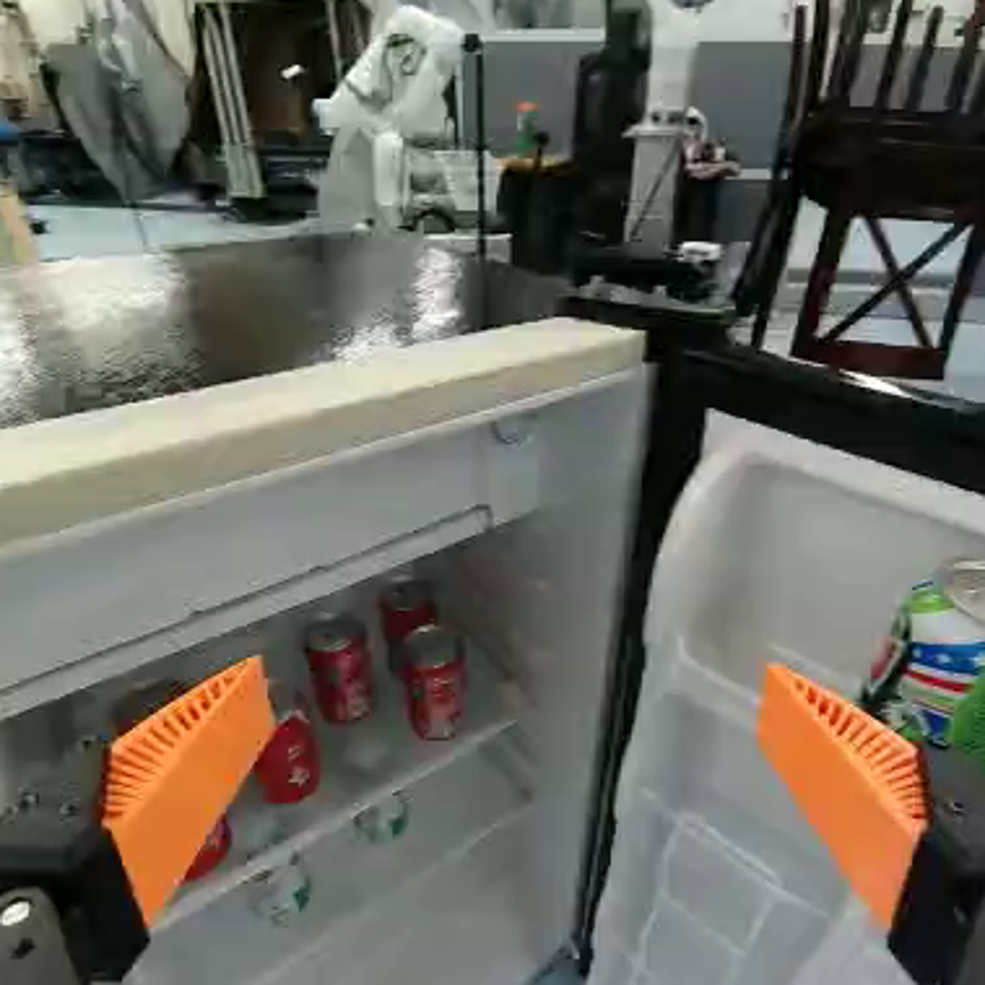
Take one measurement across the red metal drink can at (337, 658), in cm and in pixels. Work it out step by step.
Physical size ≈ 11.2 cm
Endpoints: (330, 613), (349, 723)
Size in pixels = √((349 - 330)² + (723 - 613)²) = 112 px
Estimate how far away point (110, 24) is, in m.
5.42
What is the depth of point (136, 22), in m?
5.43
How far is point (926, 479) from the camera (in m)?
0.28
